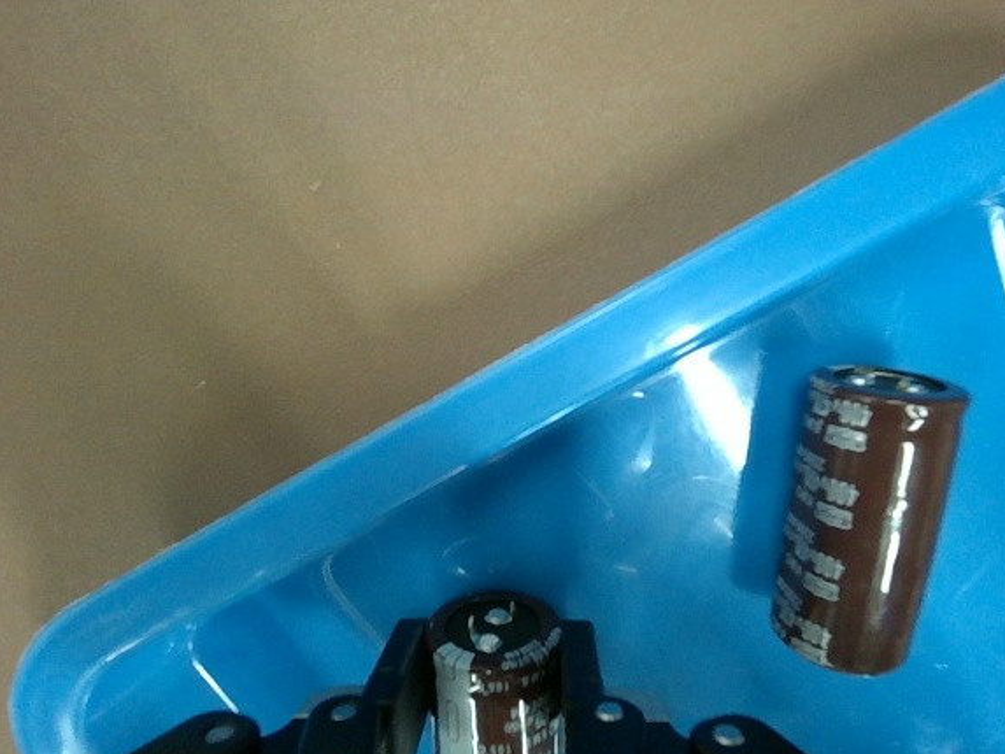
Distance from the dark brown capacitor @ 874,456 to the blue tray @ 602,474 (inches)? Around 2.2 in.
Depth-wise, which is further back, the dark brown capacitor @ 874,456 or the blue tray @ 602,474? It would be the blue tray.
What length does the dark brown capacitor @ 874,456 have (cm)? Roughly 6.4 cm at its longest.
